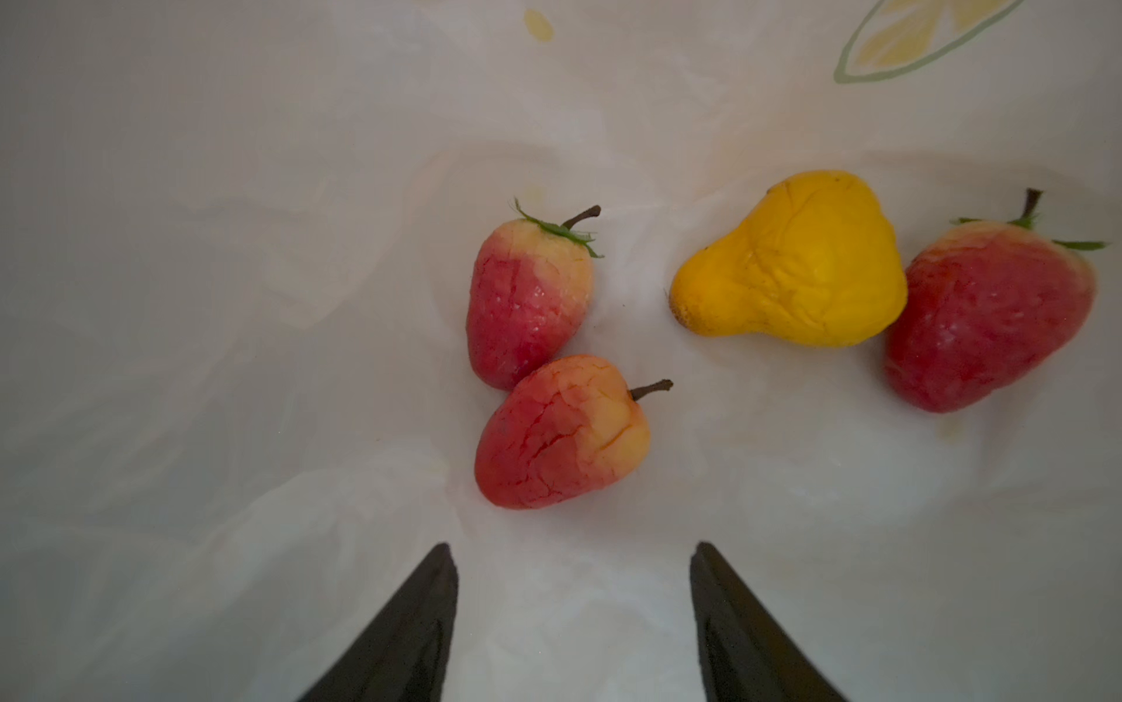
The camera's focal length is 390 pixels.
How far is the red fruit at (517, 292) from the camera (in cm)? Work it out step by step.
Physical span ≈ 5.1 cm
Opposite edges: (471, 284), (588, 304)
Span in pixels = √((588 − 471)² + (304 − 284)²) = 119 px
Distance = focal length × physical span ÷ span in pixels = 390 × 5.1 ÷ 119 = 16.7 cm
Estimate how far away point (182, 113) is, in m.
0.275
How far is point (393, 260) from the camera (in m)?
0.220
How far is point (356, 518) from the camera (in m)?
0.179
